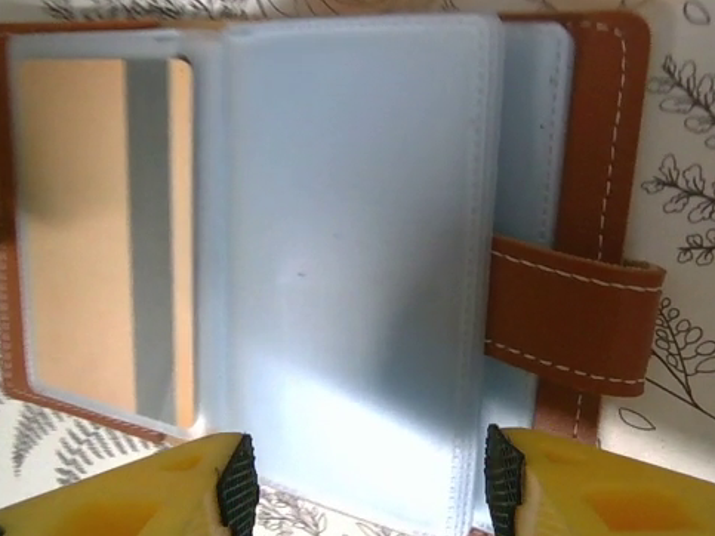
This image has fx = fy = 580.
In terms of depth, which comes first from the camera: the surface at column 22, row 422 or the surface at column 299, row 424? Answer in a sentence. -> Between the surface at column 299, row 424 and the surface at column 22, row 422, the nearer to the camera turns out to be the surface at column 299, row 424.
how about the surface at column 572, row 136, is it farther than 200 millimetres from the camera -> No.
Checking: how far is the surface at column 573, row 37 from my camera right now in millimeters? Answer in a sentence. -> From where the picture was taken, the surface at column 573, row 37 is about 90 millimetres away.
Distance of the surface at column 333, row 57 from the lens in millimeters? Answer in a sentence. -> Seen from the camera, the surface at column 333, row 57 lies at a depth of 99 millimetres.
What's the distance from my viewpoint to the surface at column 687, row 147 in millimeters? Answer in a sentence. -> From the viewpoint of this photo, the surface at column 687, row 147 is 94 millimetres away.
